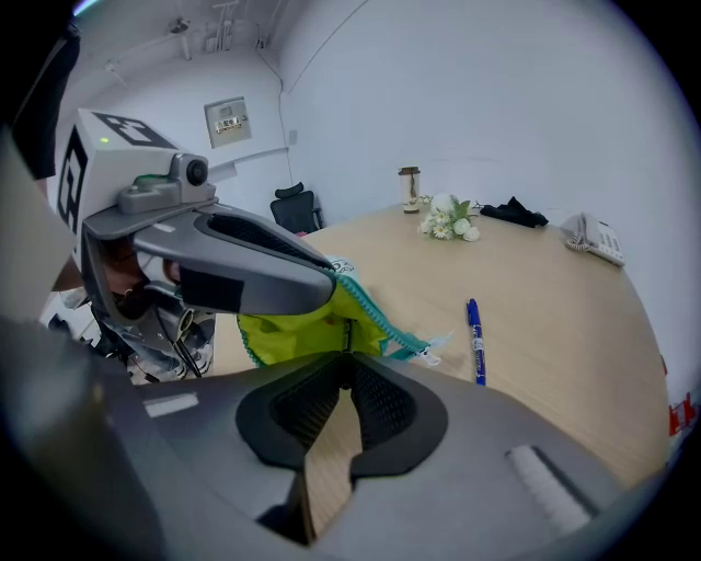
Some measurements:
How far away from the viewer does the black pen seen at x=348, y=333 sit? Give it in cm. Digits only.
12.7

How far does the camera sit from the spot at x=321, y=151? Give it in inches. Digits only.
51.3

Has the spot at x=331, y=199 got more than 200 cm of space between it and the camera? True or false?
false

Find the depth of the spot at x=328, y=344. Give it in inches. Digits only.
4.9

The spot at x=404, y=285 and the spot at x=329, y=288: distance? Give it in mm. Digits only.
215

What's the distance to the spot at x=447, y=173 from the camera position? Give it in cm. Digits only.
64.2

